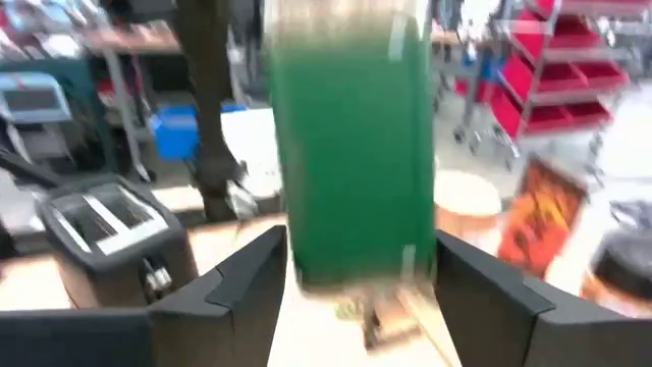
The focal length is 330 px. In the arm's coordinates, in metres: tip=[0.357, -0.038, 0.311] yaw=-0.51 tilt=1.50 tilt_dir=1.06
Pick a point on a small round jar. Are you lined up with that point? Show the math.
Small round jar: pixel (616, 285)
Where the gripper would land if lowered vertically: (359, 241)
Offset right in the picture ≈ 0.176 m
Offset up in the picture ≈ 0.076 m, ignoring height (the point only appears below the landing spot because of the viewpoint)
Picture right, in the arm's axes = (cos(yaw), sin(yaw)) = (cos(-0.51), sin(-0.51)) = (0.873, -0.488)
Picture up, in the arm's axes = (-sin(yaw), cos(yaw)) = (0.488, 0.873)
Move = offset right × picture right + offset up × picture up = 0.176 × (0.873, -0.488) + 0.076 × (0.488, 0.873) = (0.191, -0.020) m
New position = tip + move = (0.357, -0.038) + (0.191, -0.020) = (0.548, -0.058) m
Length of the move = √(0.191² + (-0.020)²) = 0.192 m
Lined up (within 0.02 m)? 0.192 ≥ 0.02, so no
